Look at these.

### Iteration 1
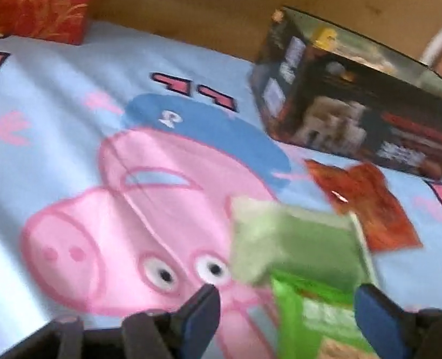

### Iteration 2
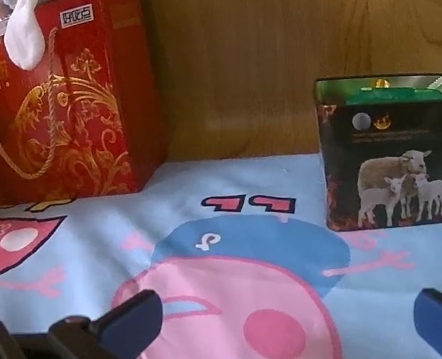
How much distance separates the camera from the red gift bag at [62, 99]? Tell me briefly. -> About 34.9cm from the camera.
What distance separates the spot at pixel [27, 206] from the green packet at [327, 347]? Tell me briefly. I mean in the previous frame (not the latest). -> Roughly 16.0cm.
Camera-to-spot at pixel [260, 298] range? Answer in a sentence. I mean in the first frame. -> It's about 19.5cm away.
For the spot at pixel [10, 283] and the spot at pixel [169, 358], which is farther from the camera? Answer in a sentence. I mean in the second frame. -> It's the spot at pixel [10, 283].
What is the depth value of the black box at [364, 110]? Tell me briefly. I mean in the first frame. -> Roughly 30.0cm from the viewpoint.
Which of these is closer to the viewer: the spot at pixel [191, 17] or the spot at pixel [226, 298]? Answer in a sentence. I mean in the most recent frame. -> The spot at pixel [226, 298] is closest.
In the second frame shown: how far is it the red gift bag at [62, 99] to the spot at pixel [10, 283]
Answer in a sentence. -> They're about 17.3cm apart.
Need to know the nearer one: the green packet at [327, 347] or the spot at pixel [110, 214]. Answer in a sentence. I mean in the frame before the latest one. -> The green packet at [327, 347] is closer to the camera.
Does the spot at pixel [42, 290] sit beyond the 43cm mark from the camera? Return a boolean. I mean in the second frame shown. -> false
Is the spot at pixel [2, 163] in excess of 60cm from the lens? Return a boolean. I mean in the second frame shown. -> false
